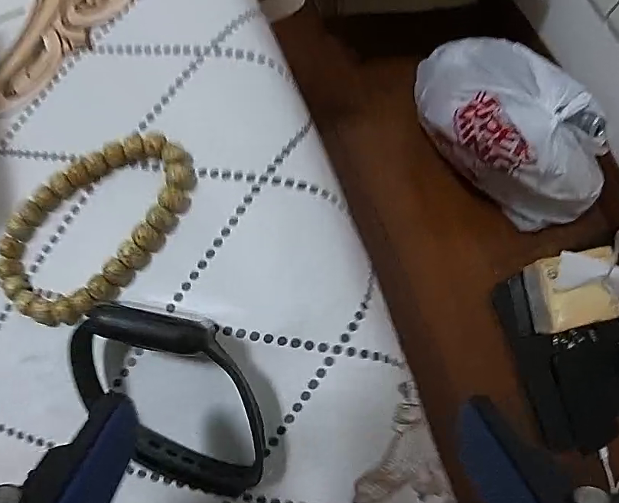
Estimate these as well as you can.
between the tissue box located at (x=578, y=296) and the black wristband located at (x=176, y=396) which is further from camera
The tissue box.
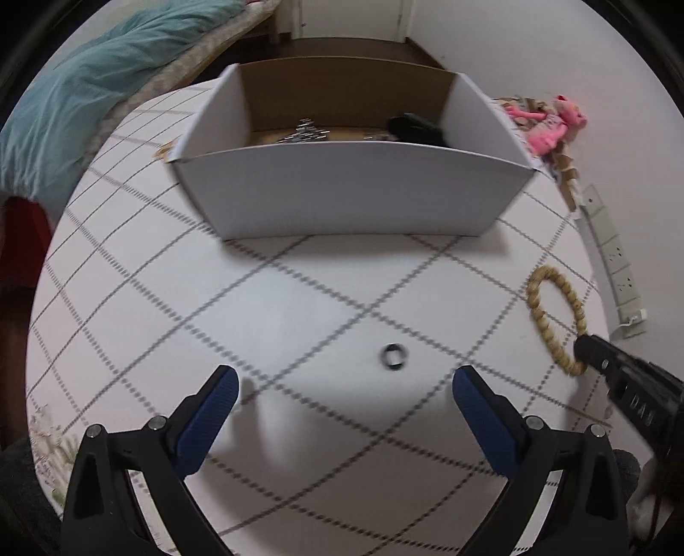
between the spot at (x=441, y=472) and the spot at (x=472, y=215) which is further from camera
The spot at (x=472, y=215).
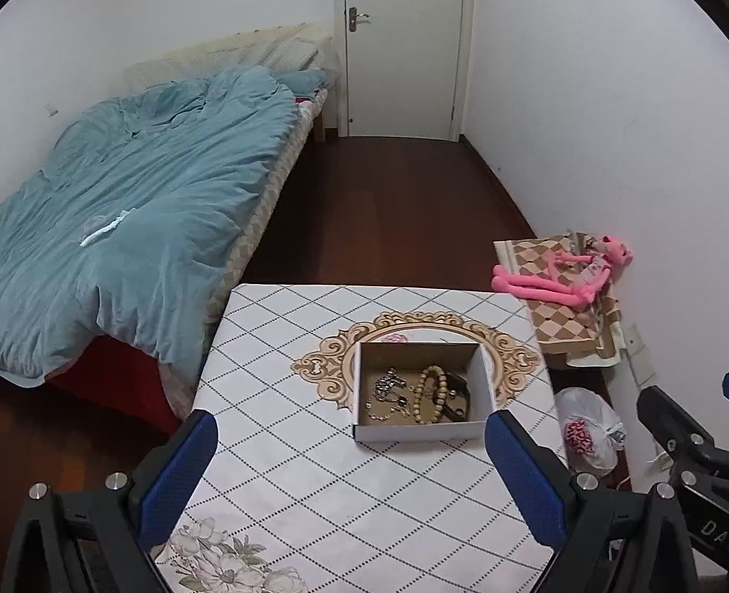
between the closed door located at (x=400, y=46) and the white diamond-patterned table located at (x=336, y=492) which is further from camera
The closed door.
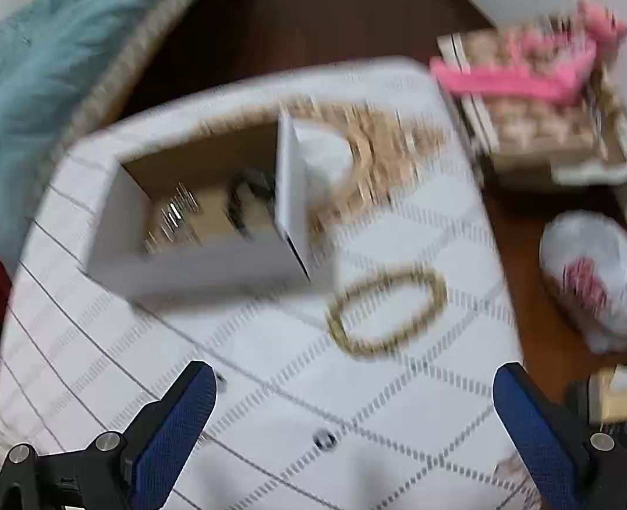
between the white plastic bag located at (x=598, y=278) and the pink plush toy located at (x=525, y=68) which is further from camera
The pink plush toy.
